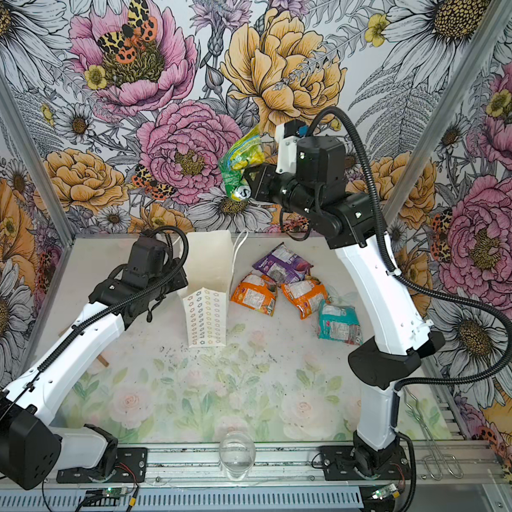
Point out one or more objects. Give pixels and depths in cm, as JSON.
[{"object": "teal snack packet", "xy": [333, 323], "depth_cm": 95.0}, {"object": "clear plastic cup", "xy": [237, 451], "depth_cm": 78.6}, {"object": "aluminium front rail", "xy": [429, 461], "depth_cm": 77.2}, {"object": "purple snack packet", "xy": [283, 265], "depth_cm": 105.4}, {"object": "metal tongs", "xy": [432, 464], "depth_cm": 76.4}]
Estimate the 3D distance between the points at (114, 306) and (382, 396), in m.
0.48
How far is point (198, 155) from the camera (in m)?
1.02
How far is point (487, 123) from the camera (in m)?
0.79
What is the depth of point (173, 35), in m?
0.78
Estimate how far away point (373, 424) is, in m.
0.62
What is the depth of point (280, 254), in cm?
108.1
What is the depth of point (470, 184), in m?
0.84
